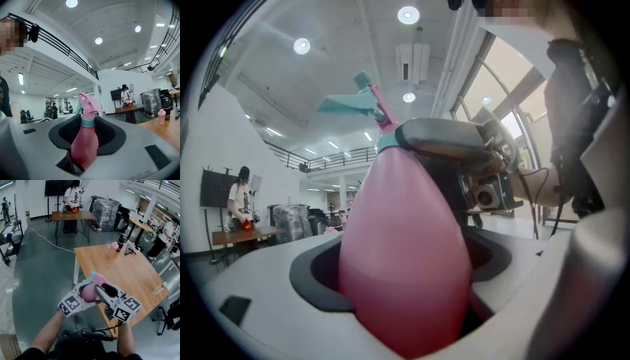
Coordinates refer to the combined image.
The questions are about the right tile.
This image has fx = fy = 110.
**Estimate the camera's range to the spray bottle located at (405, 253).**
About 4.0 centimeters

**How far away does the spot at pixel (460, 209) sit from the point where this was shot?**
About 9.0 centimeters

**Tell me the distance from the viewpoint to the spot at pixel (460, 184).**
About 8.6 centimeters

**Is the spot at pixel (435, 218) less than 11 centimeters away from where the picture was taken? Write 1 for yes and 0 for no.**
1

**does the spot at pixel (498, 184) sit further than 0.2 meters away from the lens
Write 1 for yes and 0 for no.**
0

